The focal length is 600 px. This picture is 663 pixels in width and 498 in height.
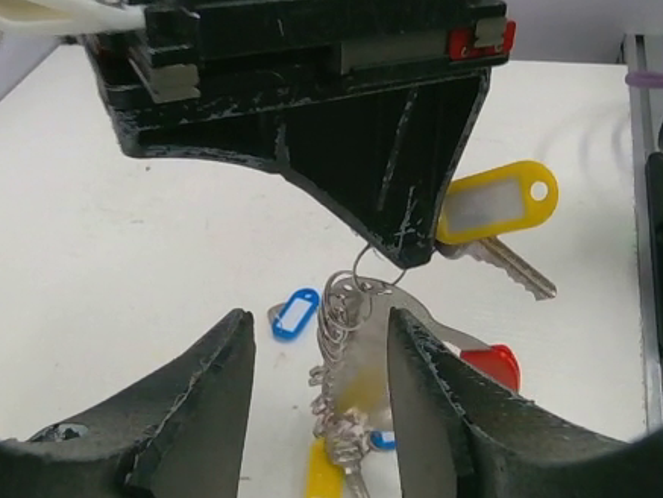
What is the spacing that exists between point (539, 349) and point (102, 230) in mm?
379

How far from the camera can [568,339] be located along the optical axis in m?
0.403

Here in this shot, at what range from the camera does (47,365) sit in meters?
0.440

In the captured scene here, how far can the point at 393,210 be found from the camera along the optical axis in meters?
0.195

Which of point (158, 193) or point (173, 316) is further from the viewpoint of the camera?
point (158, 193)

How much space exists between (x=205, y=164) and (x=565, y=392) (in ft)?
1.236

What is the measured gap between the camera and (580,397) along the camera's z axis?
0.374m

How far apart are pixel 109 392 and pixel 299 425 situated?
0.141 m

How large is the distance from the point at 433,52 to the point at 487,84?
28mm

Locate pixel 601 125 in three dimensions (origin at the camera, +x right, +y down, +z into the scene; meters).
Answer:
(0.246, -0.113, 0.544)

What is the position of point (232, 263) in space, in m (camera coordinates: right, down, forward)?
(-0.081, 0.012, 0.485)

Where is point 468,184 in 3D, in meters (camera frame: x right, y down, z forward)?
(0.044, -0.021, 0.195)

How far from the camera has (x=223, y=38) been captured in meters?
0.118

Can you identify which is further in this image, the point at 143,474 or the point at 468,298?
the point at 468,298

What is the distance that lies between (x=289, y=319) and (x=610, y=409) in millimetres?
220

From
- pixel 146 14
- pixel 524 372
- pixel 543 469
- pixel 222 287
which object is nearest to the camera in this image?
pixel 543 469

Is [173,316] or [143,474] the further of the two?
[173,316]

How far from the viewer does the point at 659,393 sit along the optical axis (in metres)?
0.371

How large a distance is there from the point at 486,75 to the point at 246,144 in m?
0.069

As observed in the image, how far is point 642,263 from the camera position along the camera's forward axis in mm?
435

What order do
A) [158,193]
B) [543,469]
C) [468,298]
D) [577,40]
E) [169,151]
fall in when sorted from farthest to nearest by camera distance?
[577,40] → [158,193] → [468,298] → [169,151] → [543,469]

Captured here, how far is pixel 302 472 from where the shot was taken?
0.363m

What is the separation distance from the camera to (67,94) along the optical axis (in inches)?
27.54
